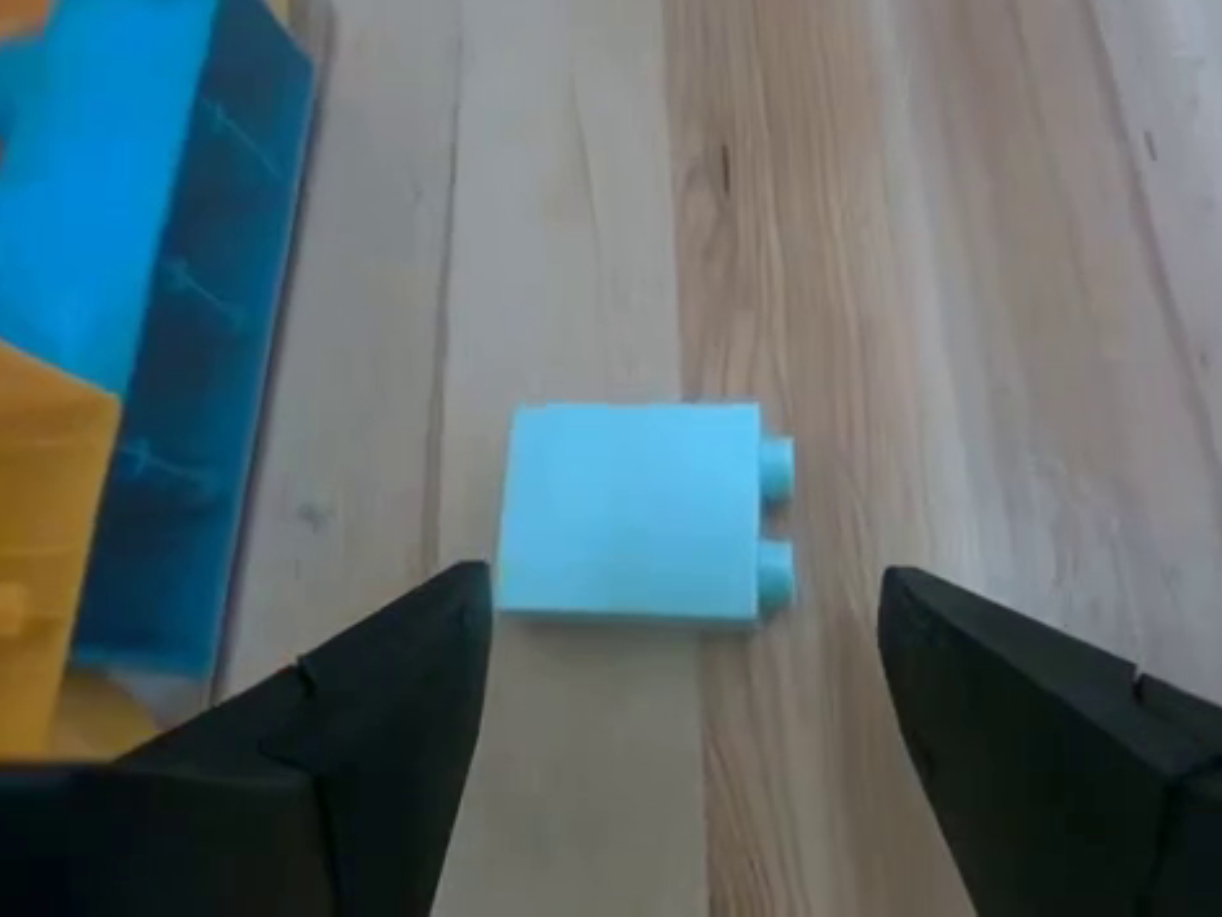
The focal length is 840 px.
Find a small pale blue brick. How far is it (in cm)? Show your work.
Position in the image: (633, 547)
Edges: (500, 515), (767, 515)
Size in the image = 767 - 500 = 267 px
Physical size ≈ 4.1 cm
Depth = focal length * physical size / size in the image = 840 * 4.1 / 267 = 12.9 cm
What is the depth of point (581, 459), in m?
0.13
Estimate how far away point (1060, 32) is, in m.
0.15
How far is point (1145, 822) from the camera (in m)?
0.06
